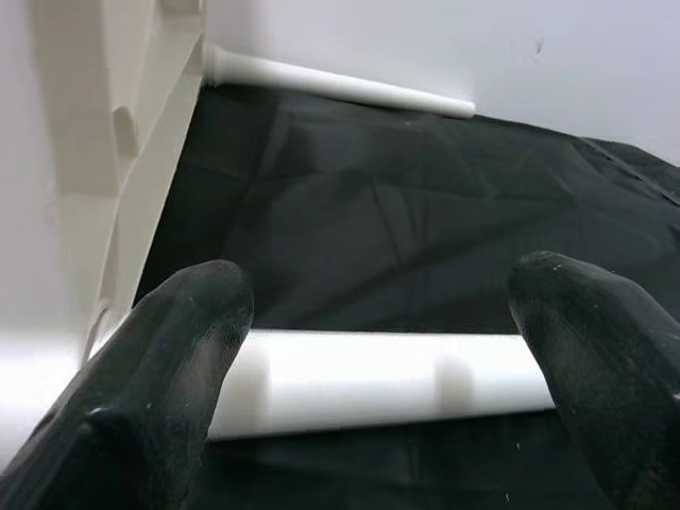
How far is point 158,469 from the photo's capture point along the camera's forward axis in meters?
0.060

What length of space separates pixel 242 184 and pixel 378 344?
212mm

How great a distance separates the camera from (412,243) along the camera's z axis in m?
0.310

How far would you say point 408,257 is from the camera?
0.293 metres

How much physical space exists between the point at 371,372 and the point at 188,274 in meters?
0.099

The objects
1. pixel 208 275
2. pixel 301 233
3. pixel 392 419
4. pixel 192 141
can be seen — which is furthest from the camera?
pixel 192 141

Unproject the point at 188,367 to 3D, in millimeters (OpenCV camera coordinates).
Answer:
(-24, 18, 66)

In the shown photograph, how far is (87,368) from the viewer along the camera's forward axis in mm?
61

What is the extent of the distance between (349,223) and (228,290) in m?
0.234

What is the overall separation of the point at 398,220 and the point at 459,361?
17.3 cm

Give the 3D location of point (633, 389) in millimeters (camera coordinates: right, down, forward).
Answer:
(41, 20, 62)

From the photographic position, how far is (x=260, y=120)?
0.474 metres

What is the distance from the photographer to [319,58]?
1.977 ft

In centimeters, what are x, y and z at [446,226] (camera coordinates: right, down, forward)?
(7.9, -1.9, 34.2)

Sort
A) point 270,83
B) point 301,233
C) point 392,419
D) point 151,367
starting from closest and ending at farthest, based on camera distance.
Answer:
point 151,367, point 392,419, point 301,233, point 270,83

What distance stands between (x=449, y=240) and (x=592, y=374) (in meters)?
0.258

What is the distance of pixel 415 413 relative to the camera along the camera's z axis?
17.1cm

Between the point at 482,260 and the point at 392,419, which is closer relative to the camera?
the point at 392,419

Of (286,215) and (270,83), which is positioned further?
(270,83)

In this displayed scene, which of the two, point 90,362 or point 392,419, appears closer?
point 90,362

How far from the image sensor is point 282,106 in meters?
0.525

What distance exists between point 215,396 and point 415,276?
208 mm

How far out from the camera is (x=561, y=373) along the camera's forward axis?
0.260 feet
